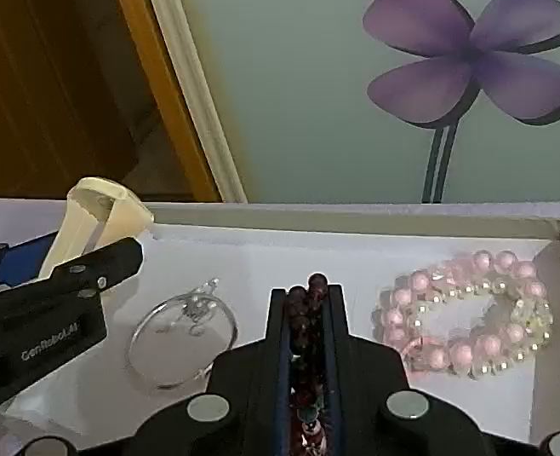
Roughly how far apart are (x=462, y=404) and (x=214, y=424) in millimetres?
185

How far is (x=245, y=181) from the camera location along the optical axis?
0.84 m

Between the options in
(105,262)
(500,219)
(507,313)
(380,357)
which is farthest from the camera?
(500,219)

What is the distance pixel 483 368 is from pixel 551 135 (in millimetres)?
495

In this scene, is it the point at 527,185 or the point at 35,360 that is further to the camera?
the point at 527,185

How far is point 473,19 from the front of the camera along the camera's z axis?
54.6 cm

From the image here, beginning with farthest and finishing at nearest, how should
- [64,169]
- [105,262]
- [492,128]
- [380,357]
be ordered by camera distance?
[64,169]
[492,128]
[105,262]
[380,357]

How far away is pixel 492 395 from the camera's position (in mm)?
224

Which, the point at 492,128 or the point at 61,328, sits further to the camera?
the point at 492,128

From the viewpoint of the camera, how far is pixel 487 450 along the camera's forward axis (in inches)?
2.56

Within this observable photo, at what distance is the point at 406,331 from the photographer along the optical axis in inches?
10.13

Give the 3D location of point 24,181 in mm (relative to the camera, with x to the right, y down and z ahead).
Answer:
(-832, -134, 1558)

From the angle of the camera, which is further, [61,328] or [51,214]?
[51,214]

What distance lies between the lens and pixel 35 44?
1.55 m

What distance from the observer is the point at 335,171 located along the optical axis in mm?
763

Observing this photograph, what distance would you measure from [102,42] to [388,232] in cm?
192.8

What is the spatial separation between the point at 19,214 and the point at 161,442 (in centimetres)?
47.4

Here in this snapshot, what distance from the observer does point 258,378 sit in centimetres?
8.9

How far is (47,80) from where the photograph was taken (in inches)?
63.90

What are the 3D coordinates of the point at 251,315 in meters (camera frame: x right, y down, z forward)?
(-0.017, 0.051, 0.303)

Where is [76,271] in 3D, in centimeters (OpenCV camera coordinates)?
(-8.3, 1.9, 20.2)

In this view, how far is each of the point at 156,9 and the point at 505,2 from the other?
44.7 cm

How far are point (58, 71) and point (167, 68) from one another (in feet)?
3.92
